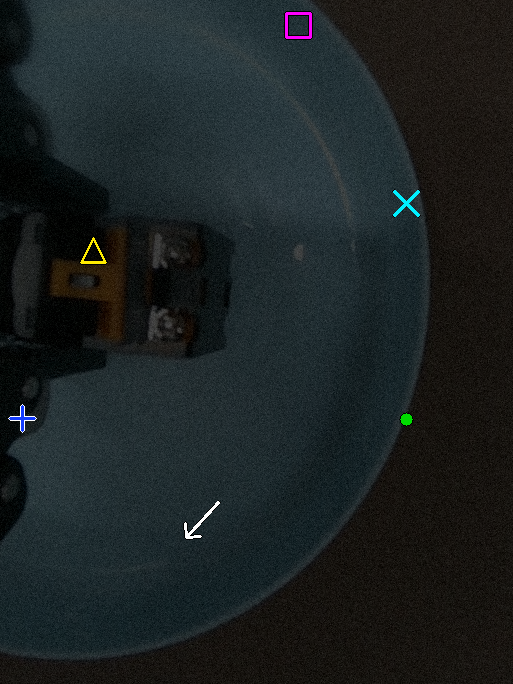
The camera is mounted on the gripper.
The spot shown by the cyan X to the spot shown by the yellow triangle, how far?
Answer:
Approx. 2.9 inches.
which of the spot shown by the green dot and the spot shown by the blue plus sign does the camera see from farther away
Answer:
The spot shown by the green dot.
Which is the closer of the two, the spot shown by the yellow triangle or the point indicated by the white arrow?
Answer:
The spot shown by the yellow triangle.
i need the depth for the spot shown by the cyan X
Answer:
Approx. 5.1 inches.
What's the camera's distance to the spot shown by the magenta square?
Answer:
Approx. 5.2 inches.
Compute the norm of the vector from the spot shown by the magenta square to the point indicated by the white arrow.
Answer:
Approx. 5.2 inches.
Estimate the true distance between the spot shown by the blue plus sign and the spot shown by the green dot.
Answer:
Approx. 3.7 inches.
